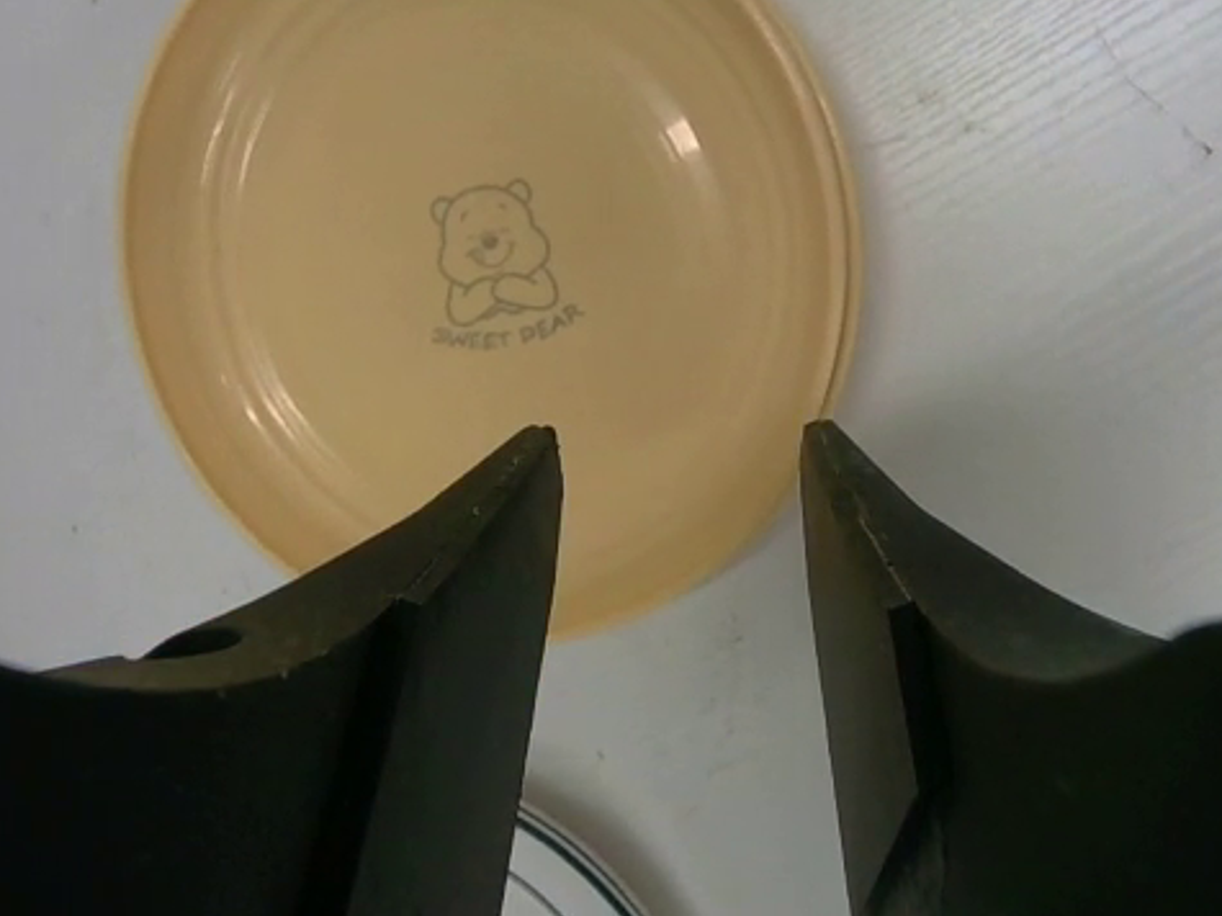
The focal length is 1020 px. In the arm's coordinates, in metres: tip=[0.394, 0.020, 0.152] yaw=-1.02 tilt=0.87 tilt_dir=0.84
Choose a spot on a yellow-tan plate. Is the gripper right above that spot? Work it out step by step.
Yellow-tan plate: pixel (484, 158)
Spot straight below the gripper: (828, 373)
Offset right in the image: about -0.097 m
Offset up in the image: about 0.056 m
Image right, in the arm's axes = (cos(yaw), sin(yaw)) = (cos(-1.02), sin(-1.02)) = (0.523, -0.852)
Image up, in the arm's axes = (-sin(yaw), cos(yaw)) = (0.852, 0.523)
Move = offset right * image right + offset up * image up = -0.097 * (0.523, -0.852) + 0.056 * (0.852, 0.523) = (-0.003, 0.112) m
New position = tip + move = (0.394, 0.020) + (-0.003, 0.112) = (0.391, 0.132) m
Length of the move = sqrt((-0.003)^2 + 0.112^2) = 0.112 m
Lined up (within 0.02 m)? 0.112 >= 0.02, so no
